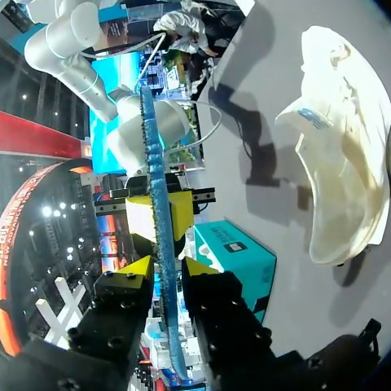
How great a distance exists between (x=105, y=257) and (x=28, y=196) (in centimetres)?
409.1

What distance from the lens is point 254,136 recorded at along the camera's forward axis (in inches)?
16.37

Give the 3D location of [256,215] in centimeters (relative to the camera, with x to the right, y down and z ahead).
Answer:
(17.5, 5.6, 46.5)

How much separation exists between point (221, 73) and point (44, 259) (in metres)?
5.928

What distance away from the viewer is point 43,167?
387.5 centimetres

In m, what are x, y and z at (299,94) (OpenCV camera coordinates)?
(0.192, -0.177, 0.227)

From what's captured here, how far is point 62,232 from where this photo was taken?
14.880ft

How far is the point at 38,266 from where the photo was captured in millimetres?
3094

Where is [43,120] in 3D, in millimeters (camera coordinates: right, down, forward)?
(-4843, -2479, 3557)

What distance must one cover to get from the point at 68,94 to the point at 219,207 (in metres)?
7.697

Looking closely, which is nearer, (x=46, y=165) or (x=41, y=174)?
(x=41, y=174)

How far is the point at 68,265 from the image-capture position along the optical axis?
4.561 meters

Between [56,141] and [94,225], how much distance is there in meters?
3.668

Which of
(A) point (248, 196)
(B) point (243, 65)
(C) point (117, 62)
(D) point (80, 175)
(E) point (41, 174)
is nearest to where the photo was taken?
(B) point (243, 65)

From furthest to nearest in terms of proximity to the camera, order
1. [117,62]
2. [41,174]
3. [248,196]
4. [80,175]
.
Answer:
[80,175], [41,174], [117,62], [248,196]

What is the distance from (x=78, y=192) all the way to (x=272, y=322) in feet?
23.631

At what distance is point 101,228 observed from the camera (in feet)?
19.620

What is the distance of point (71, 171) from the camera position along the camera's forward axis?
5200 mm

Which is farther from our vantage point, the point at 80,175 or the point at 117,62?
the point at 80,175

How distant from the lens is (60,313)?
2.952m

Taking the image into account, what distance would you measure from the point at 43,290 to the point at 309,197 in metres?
6.044

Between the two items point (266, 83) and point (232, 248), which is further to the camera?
point (232, 248)

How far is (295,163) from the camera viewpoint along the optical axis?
0.952 feet
